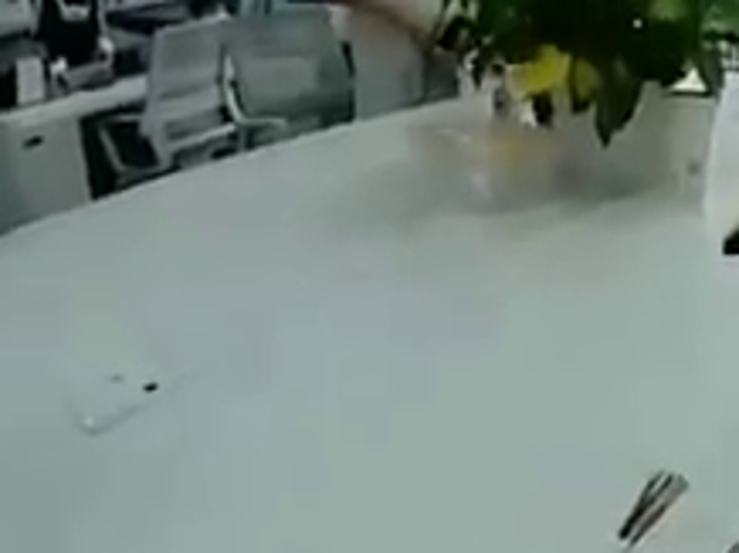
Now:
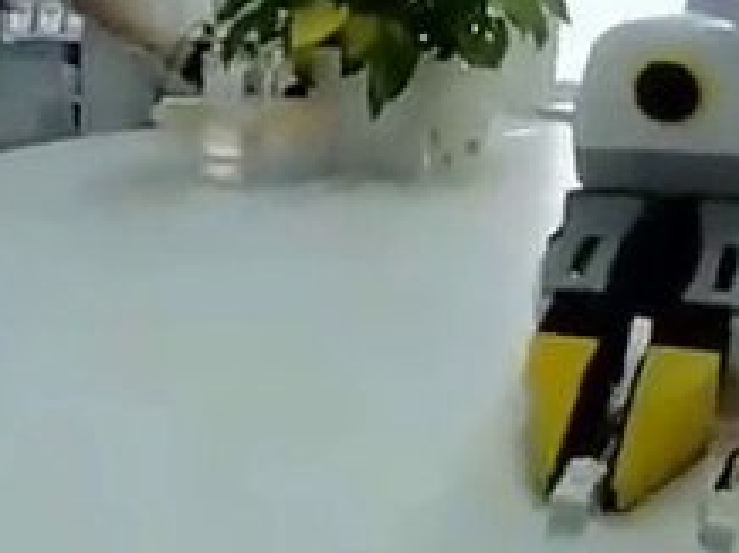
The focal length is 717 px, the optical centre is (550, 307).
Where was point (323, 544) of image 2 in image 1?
out of view
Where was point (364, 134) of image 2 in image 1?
[599, 157]
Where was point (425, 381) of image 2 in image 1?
[581, 441]
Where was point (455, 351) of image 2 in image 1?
[611, 413]
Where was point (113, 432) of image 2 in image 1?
[374, 470]
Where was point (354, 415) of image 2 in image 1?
[526, 467]
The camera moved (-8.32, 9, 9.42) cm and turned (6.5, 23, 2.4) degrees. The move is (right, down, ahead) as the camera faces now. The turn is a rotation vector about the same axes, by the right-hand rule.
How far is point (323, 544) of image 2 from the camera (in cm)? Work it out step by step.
In image 1: out of view, so can't triangulate
Depth by eye ≈ 15.8 cm
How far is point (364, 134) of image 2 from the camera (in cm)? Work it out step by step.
In image 1: (599, 157)
Lens distortion: too large to triangulate
Depth by eye ≈ 65.9 cm
